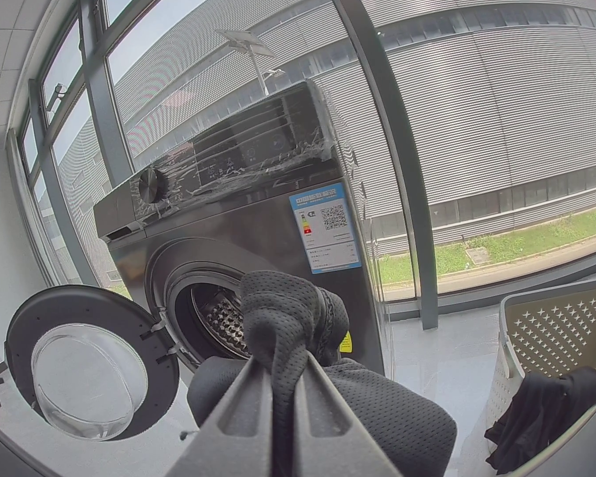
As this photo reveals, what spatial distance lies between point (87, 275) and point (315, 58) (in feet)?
9.160

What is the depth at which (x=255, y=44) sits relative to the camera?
0.756 m

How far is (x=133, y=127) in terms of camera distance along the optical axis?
1.108m

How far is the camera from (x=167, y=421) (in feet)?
2.268

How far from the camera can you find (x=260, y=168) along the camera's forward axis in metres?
0.268

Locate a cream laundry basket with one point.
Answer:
[575, 331]

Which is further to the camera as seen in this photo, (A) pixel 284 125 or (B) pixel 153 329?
(B) pixel 153 329

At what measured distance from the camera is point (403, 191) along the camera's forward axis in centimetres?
74.0

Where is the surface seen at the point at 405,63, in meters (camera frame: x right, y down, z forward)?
(0.401, -0.623, 0.659)

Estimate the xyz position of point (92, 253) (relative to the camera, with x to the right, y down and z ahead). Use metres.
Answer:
(-2.074, 0.177, 1.790)

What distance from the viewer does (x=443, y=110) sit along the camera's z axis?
0.689 meters

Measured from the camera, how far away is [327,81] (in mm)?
742

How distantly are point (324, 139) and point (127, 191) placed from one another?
0.393m

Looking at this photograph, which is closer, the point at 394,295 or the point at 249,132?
the point at 249,132

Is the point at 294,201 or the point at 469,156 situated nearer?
the point at 294,201

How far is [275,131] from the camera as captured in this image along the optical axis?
0.825 ft

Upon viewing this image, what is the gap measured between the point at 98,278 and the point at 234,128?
2627 mm

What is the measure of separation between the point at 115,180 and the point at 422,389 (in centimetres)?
176.5
